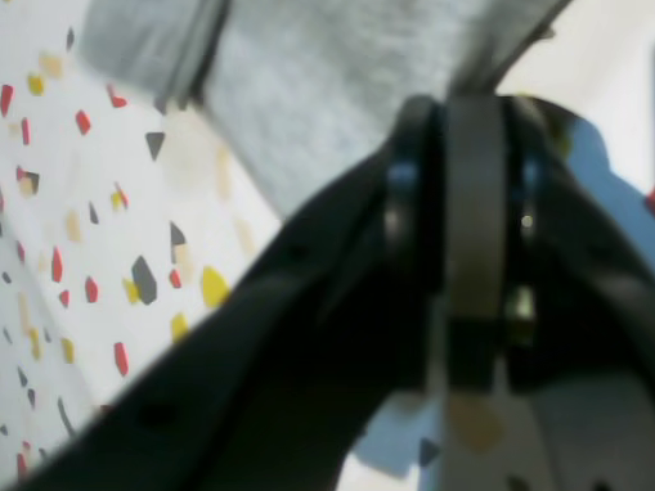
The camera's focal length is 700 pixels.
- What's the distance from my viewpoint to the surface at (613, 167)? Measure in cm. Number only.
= 10.8
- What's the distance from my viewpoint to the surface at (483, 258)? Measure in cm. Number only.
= 9.1
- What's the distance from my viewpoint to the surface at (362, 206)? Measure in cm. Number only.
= 9.4
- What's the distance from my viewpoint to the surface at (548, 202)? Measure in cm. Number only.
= 8.9
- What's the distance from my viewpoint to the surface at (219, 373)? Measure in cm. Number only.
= 7.1
